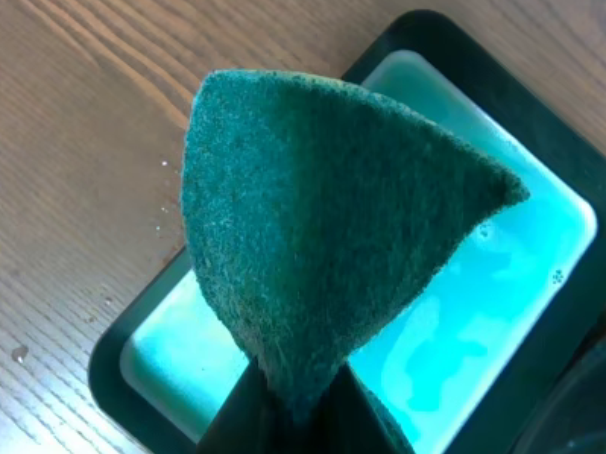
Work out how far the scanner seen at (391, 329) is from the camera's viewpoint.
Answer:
I don't see the scanner anywhere in the frame.
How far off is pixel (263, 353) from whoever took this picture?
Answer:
The camera sees pixel (263, 353) at a depth of 8.0 cm.
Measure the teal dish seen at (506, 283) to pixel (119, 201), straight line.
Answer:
The teal dish seen at (506, 283) and pixel (119, 201) sit about 22.8 cm from each other.
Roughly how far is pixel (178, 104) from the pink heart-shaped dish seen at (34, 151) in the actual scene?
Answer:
No pink heart-shaped dish in view, so I can't say.
